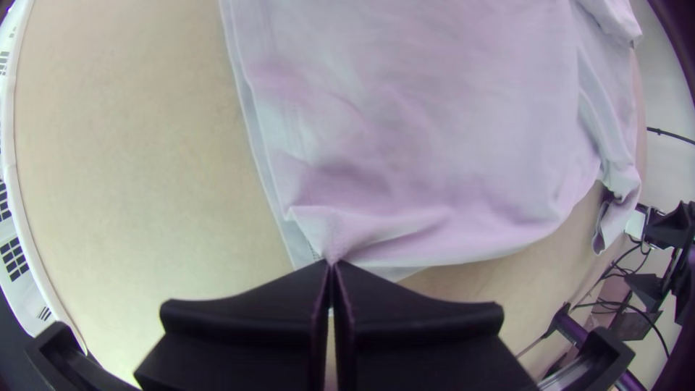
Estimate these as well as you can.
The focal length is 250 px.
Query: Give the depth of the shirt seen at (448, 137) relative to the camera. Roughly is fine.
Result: The shirt seen at (448, 137) lies at roughly 13 cm from the camera.
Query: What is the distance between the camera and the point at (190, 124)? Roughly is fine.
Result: Looking through the camera, the point at (190, 124) is about 11 cm away.
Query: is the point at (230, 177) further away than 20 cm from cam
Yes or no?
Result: no
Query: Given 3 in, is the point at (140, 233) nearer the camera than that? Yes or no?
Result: no
